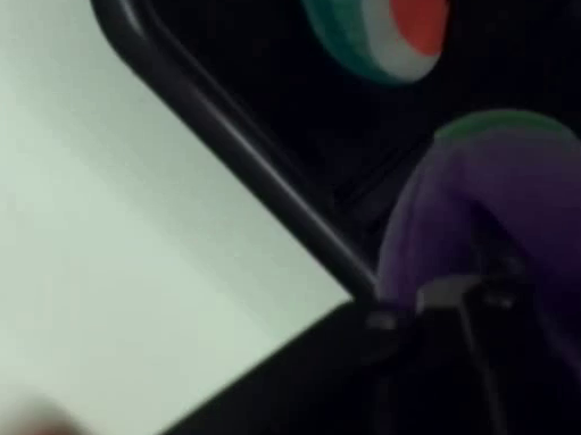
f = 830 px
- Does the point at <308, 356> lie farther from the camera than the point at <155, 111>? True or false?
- False.
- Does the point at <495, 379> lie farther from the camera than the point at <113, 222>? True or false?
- False.
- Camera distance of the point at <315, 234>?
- 26.3 centimetres.
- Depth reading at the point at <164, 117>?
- Around 26.6 centimetres.
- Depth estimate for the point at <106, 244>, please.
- Around 27.4 centimetres.
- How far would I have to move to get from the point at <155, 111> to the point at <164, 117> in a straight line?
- Looks like 0.3 centimetres.
